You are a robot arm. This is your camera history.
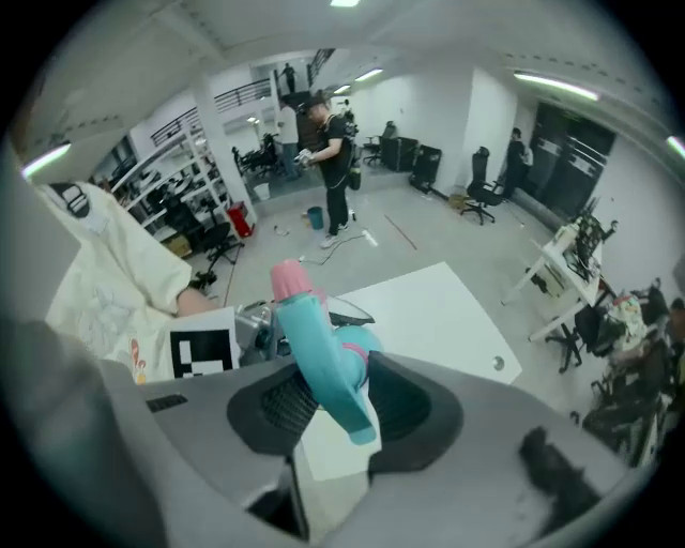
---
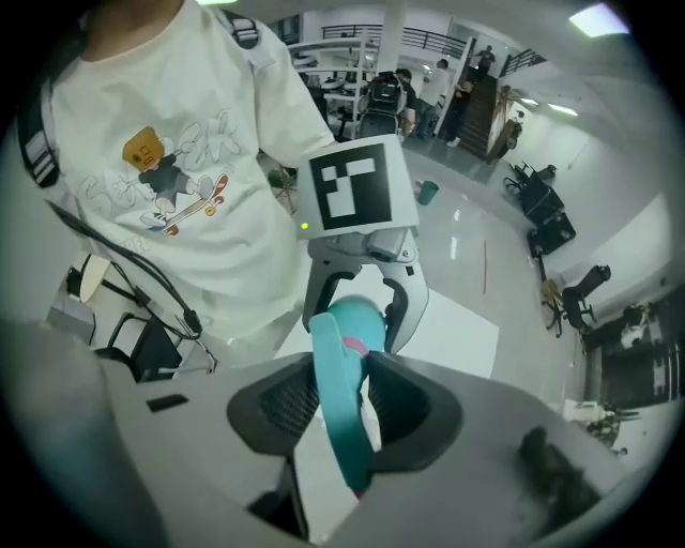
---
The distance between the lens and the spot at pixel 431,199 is 2.00 m.
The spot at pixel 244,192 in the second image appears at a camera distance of 0.20 m.
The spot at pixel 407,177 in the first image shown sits 3.24 m from the camera.
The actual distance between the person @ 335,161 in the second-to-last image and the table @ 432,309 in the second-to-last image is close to 1.63 m.
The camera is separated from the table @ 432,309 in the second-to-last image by 0.60 m.
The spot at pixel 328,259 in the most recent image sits 0.15 m from the camera.
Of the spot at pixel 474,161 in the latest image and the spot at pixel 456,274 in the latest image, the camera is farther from the spot at pixel 474,161 in the latest image.
